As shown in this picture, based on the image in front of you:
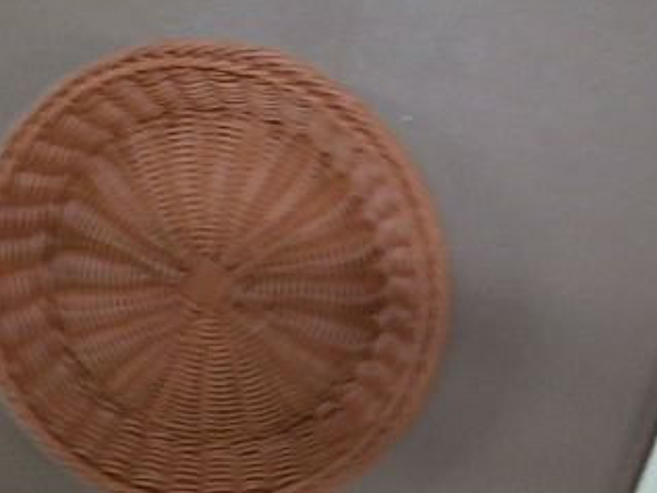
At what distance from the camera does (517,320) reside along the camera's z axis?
0.528 m

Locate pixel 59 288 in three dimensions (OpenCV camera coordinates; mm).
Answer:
(-179, 29, 529)

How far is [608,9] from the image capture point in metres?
0.502

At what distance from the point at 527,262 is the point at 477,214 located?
0.045 metres

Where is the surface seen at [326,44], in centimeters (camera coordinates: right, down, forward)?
(-0.2, -12.1, 51.1)

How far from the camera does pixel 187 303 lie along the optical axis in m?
0.525

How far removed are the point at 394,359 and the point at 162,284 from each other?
0.159m

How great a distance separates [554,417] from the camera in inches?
21.08

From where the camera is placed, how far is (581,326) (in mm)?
526

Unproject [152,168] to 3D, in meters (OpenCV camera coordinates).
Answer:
(-0.111, -0.048, 0.513)

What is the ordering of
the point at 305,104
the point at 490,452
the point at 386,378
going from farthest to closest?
the point at 490,452 → the point at 386,378 → the point at 305,104

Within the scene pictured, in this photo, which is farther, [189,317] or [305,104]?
[189,317]

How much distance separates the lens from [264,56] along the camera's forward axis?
458 mm

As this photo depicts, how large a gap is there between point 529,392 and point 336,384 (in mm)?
129

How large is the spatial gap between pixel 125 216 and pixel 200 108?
3.30 inches

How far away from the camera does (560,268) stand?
52.2cm

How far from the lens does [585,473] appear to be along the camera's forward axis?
53.9cm

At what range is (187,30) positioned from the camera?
1.686 ft

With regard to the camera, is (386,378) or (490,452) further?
(490,452)

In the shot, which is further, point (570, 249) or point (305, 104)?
point (570, 249)

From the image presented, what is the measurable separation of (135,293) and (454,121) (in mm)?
231

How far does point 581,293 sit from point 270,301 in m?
0.201

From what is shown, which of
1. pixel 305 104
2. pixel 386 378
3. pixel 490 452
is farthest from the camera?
pixel 490 452
